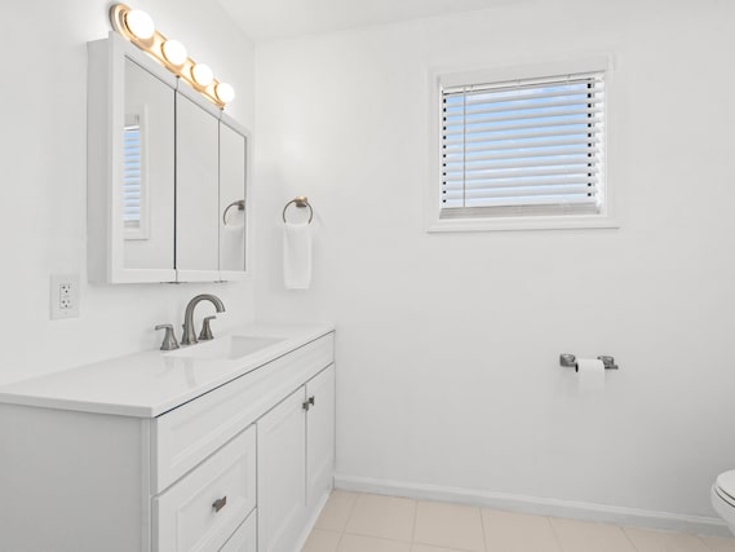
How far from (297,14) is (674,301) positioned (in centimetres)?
216

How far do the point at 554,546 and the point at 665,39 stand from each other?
2168mm

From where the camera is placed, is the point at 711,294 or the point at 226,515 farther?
the point at 711,294

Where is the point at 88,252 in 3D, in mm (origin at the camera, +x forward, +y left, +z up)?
(1149, 827, 69)

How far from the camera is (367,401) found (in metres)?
1.96

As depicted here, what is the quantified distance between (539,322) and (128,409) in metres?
1.62

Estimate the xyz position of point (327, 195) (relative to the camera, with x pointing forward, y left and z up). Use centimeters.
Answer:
(200, 21, 41)

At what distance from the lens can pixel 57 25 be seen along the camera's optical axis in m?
1.07

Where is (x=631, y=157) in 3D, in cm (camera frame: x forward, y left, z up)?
(169, -115, 52)

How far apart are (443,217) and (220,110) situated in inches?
44.8

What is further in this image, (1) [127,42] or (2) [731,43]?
(2) [731,43]

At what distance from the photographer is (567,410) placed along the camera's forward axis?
177 centimetres

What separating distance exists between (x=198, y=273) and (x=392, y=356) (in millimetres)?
980

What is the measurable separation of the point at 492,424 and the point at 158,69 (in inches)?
77.9

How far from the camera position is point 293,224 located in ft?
6.50

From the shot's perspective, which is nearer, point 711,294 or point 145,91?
point 145,91

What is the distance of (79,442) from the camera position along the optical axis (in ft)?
2.75

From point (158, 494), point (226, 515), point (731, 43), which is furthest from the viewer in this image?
point (731, 43)

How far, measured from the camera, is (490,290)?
1833mm

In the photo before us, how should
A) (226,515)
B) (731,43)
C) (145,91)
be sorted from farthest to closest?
(731,43) → (145,91) → (226,515)

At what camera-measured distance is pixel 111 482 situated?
819mm

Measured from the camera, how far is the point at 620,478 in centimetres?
172

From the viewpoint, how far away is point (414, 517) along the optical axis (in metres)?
1.76
